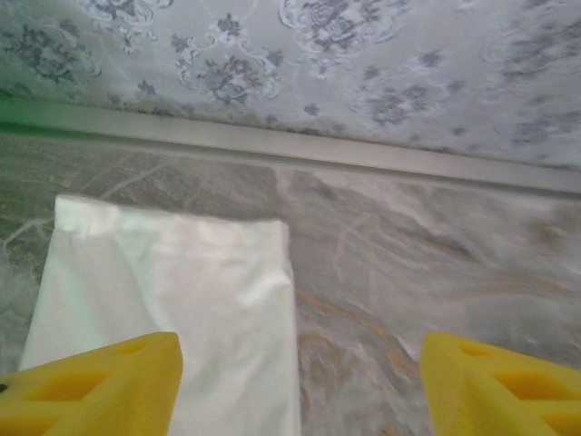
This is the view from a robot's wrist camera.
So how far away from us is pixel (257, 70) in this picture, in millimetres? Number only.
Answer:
223
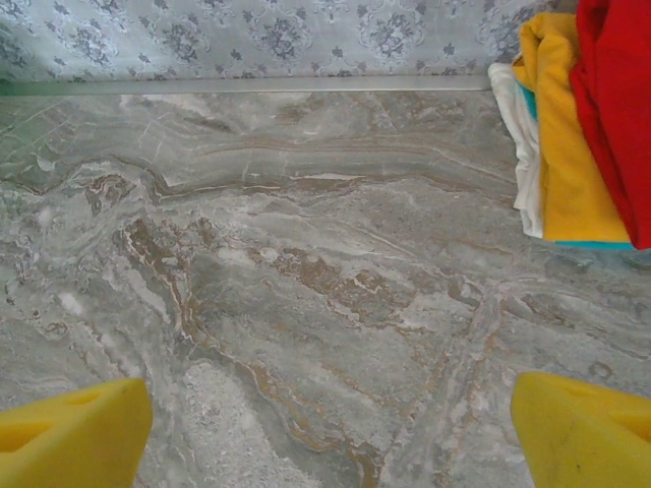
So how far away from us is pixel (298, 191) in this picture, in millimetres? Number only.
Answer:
374
